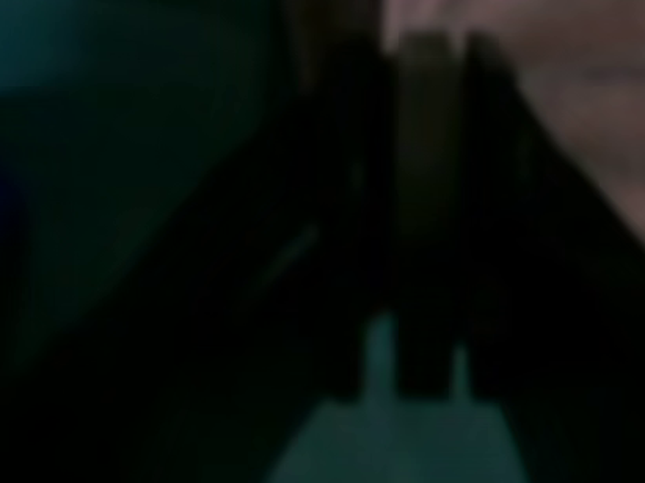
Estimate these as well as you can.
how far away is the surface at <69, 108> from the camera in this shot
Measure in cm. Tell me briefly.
Close to 12.3 centimetres.
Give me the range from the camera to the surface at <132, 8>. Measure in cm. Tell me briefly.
Looks like 11.9 centimetres.
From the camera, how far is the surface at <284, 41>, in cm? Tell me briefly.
11.8 centimetres from the camera.
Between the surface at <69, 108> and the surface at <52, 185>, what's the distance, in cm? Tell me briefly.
Straight line: 1.1 centimetres.
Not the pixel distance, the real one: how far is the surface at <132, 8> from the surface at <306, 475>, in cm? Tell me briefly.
7.4 centimetres
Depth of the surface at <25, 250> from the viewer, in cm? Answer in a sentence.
It's about 12.8 centimetres away.
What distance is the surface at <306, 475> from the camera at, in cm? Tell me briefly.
Maybe 13.5 centimetres.
